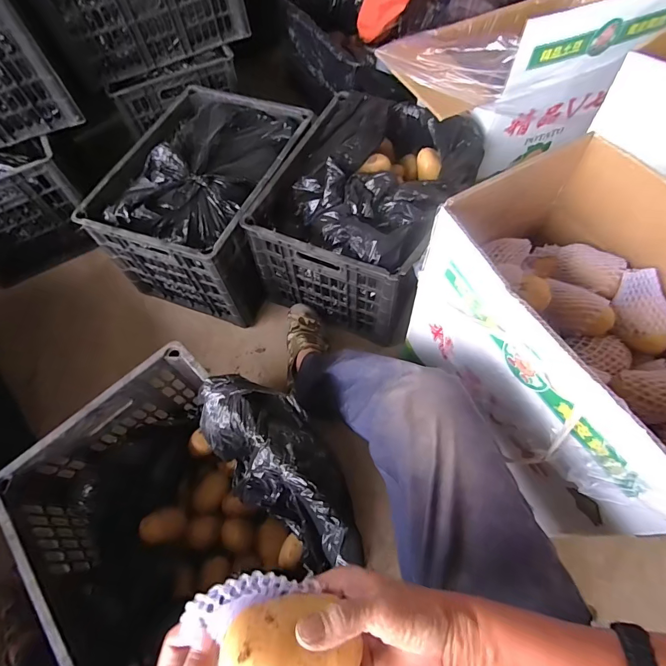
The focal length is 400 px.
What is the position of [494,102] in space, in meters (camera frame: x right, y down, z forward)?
(0.343, -0.491, 0.848)

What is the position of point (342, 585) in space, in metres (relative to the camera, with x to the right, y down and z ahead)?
(0.008, 0.216, 0.341)

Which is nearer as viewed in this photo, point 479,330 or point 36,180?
point 479,330

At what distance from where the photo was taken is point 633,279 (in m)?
0.586

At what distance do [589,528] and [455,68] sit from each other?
0.882 metres

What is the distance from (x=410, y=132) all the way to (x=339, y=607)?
948 mm

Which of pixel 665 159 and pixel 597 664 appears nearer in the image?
pixel 597 664

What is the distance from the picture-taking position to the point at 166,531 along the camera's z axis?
0.685m

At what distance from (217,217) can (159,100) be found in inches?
17.80

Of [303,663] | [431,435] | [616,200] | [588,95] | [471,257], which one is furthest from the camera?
[588,95]

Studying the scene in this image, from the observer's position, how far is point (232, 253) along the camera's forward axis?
2.760ft

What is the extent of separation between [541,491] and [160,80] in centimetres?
122.3

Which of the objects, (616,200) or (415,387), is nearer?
(415,387)

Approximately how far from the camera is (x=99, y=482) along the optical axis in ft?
2.310

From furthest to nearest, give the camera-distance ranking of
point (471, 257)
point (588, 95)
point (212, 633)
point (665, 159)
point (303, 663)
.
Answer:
point (588, 95) → point (665, 159) → point (471, 257) → point (212, 633) → point (303, 663)

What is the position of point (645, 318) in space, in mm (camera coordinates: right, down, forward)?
(452, -21, 577)

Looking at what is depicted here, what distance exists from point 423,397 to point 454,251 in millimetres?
213

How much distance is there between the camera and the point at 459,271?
0.547m

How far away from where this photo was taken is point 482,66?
81.0 centimetres

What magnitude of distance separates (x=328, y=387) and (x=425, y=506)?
1.188 ft

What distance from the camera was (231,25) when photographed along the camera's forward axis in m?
1.017

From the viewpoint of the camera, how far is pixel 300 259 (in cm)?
81.4

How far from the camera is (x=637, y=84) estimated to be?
675mm
